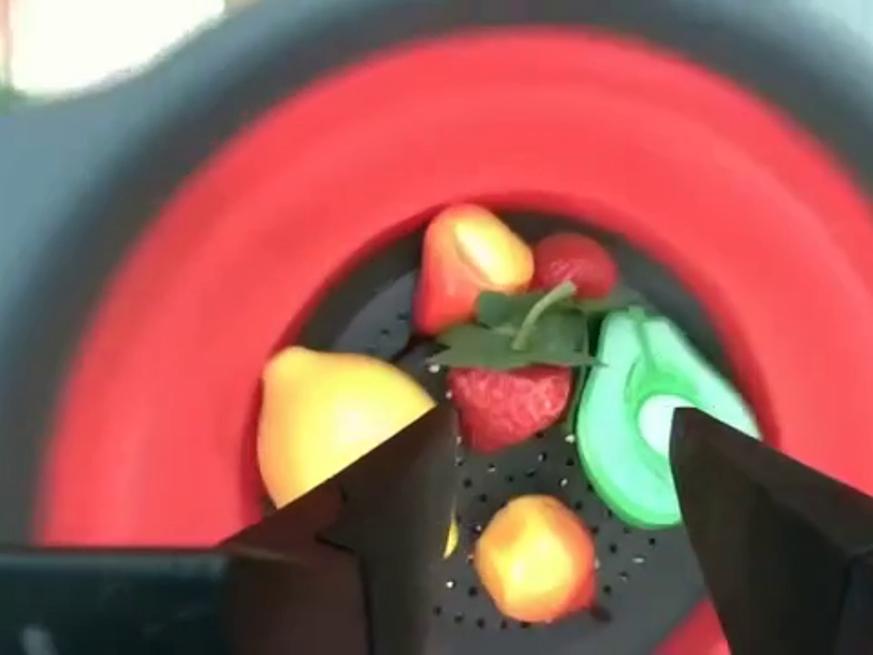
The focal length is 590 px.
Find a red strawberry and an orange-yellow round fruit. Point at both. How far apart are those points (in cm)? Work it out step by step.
Red strawberry: pixel (506, 401), depth ≈ 15.0 cm
Orange-yellow round fruit: pixel (341, 399), depth ≈ 13.6 cm
Offset in the image plane ≈ 3.8 cm
Depth offset = 15.0 − 13.6 = 1.4 cm
Straight-line distance = √(offset in the image plane² + depth offset²) = √(3.8² + 1.4²) = 4.0 cm
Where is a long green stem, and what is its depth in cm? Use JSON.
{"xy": [564, 292], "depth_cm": 14.8}
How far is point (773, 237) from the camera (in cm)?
14.3
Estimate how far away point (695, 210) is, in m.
0.15
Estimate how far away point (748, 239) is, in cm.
14.7
